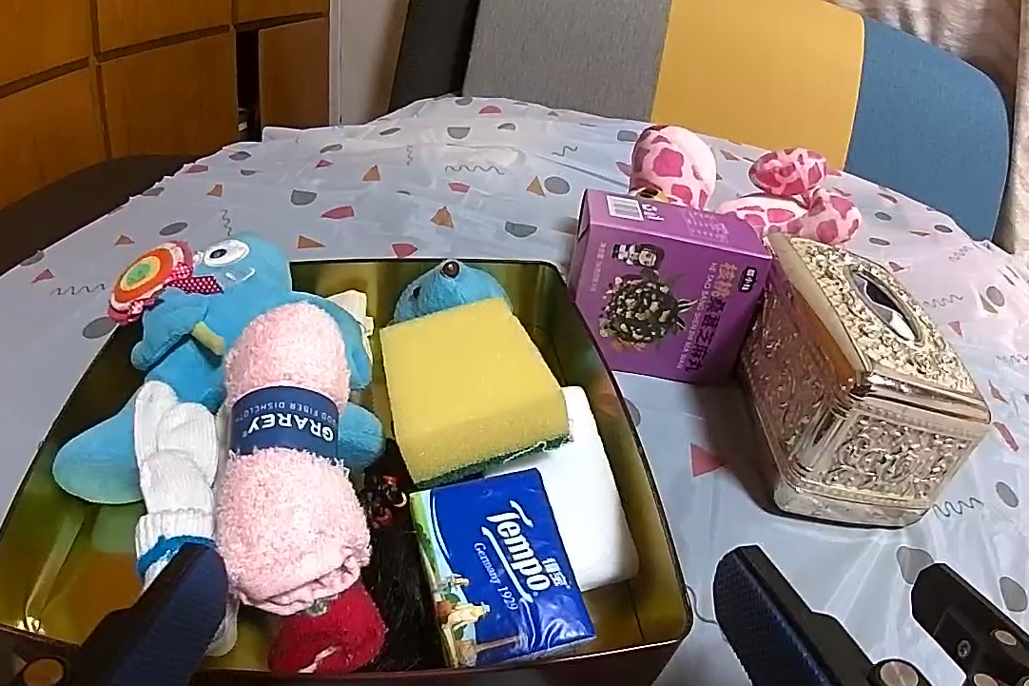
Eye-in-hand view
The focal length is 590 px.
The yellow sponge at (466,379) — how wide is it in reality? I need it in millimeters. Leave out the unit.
69
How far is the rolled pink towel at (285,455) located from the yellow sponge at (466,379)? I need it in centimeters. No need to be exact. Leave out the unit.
9
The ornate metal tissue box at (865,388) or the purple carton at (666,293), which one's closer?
ornate metal tissue box
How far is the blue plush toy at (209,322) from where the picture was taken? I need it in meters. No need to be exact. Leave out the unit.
0.27
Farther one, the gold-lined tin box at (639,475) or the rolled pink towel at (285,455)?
gold-lined tin box
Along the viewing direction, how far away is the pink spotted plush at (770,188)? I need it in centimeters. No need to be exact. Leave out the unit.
43
